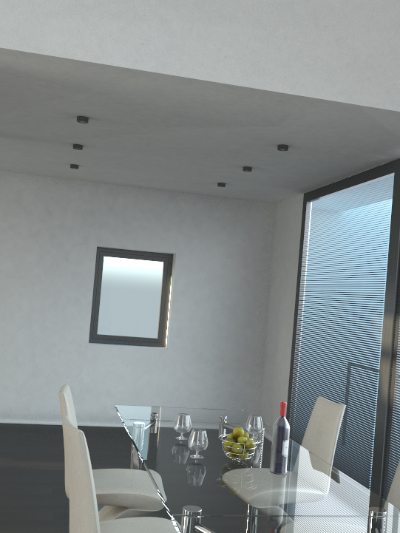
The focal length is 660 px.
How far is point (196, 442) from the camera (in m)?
3.151
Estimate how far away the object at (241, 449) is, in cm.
318.4
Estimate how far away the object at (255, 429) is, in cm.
373.1
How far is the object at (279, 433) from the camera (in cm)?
302.8
